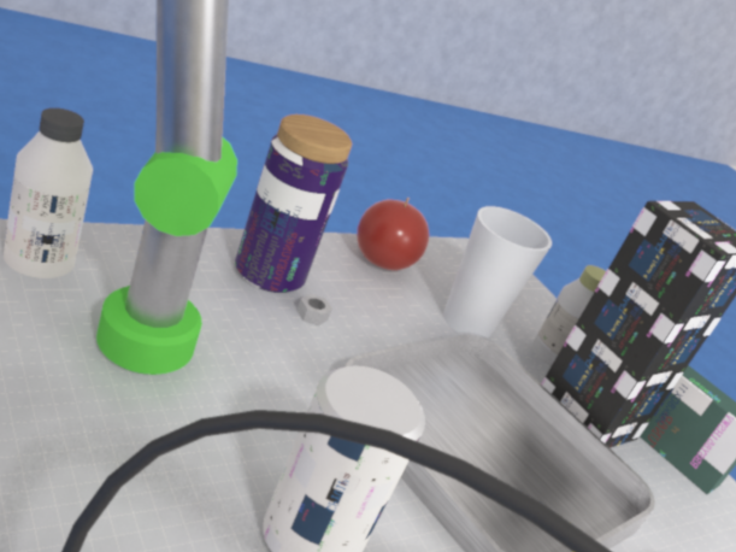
Tell me if the bottle located at (48, 198) is nearer to the camera than 140 cm. Reply YES or NO.
=> YES.
Tell me if the nut located at (314, 310) is nearer to the camera than 53 cm. Reply YES or NO.
=> NO.
Tell me if the jar located at (293, 203) is nearer to the camera than 160 cm. Reply YES or NO.
=> YES.
Tell me if the cup located at (494, 269) is nearer to the camera than 100 cm. Reply YES or NO.
=> YES.
Tell me if point (414, 446) is nearer to the camera than 13 cm. Reply YES or NO.
=> NO.
Tell me if point (111, 517) is nearer to the camera than 20 cm. Reply YES or NO.
=> NO.
Can you tell if point (573, 503) is closer to the camera than point (1, 213)? Reply YES or NO.
=> YES.
